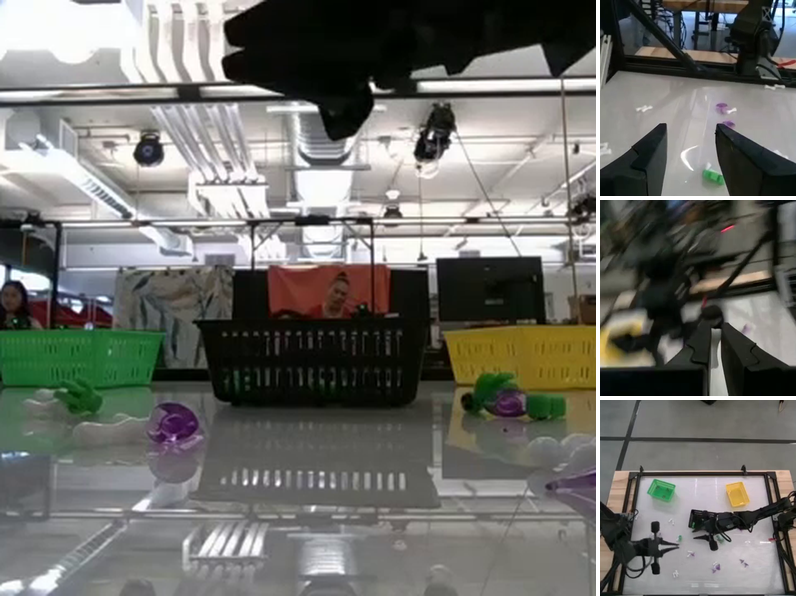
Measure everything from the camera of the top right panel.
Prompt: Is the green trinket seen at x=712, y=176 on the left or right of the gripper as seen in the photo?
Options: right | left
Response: right

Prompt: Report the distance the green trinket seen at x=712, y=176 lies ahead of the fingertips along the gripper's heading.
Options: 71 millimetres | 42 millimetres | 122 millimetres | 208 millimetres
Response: 122 millimetres

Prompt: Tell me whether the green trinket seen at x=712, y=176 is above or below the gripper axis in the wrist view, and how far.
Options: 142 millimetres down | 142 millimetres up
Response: 142 millimetres down

